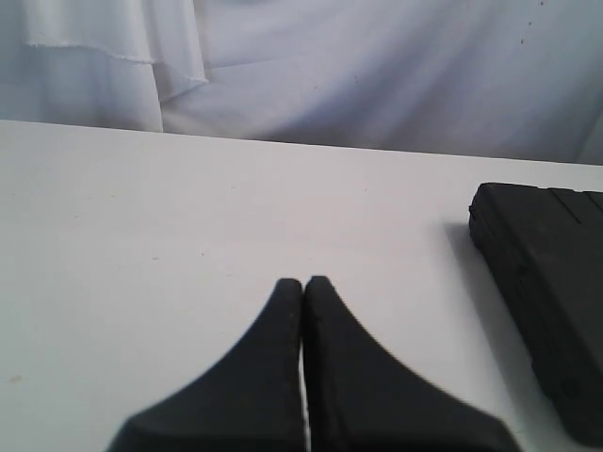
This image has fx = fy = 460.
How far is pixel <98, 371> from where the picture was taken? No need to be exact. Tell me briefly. Maybe 324mm.
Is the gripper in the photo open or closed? The gripper is closed.
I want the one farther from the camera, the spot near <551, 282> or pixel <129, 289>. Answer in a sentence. My answer is pixel <129, 289>.
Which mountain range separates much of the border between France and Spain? The Pyrenees
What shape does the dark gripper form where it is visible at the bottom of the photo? It forms a roughly triangular shape with its point directed upwards.
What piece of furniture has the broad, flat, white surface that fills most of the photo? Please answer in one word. Table
